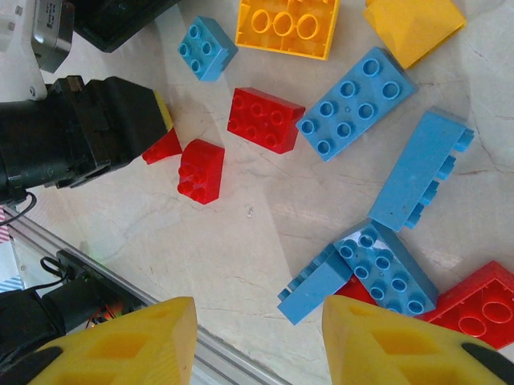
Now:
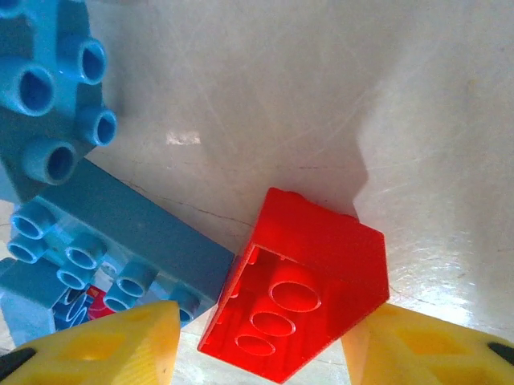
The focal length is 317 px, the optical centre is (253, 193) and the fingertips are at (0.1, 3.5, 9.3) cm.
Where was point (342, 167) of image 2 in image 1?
out of view
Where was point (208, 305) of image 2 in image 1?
[431, 306]
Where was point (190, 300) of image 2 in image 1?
[421, 299]
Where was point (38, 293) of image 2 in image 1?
[342, 272]
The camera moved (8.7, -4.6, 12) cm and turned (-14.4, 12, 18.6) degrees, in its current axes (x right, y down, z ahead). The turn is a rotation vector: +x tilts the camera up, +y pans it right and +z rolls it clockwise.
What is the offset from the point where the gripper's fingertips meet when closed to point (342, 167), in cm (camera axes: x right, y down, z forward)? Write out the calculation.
Same point in image 1: out of view, so can't triangulate
Depth ~ 7.6 cm
Right of the camera = (x - centre x) * depth / focal length = (342 - 253) * 7.6 / 317 = 2.1 cm
Down from the camera = (y - centre y) * depth / focal length = (167 - 193) * 7.6 / 317 = -0.6 cm
From the fingertips = (right, down, depth) - fingertips = (2.1, -0.6, 7.6) - (0.1, 3.5, 9.3) = (2.0, -4.1, -1.7) cm
Is that point where the fingertips would close? no
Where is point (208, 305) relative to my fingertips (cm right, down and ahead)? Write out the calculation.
Same point in image 1: (431, 306)
Lens distortion: small
Without the rotation = (431, 306) rotated by (14.4, -12, -18.6) degrees = (359, 173)
Parallax in x = 359 - 208 = 151 px
Pixels from centre = 359 - 253 = 106 px
Depth = (focal length * move right - pixels from centre * move ahead) / parallax = (317 * 8.7 - 106 * 12) / 151 = (2757.9 - 1272) / 151 = 1485.9 / 151 = 9.8 cm
Right of the camera = (x - centre x) * depth / focal length = (208 - 253) * 9.8 / 317 = -1.4 cm
Down from the camera = (y - centre y) * depth / focal length = (305 - 193) * 9.8 / 317 = 3.5 cm
From the fingertips = (right, down, depth) - fingertips = (-1.4, 3.5, 9.8) - (0.1, 3.5, 9.3) = (-1.5, 0.0, 0.5) cm
Is that point where the fingertips would close? maybe
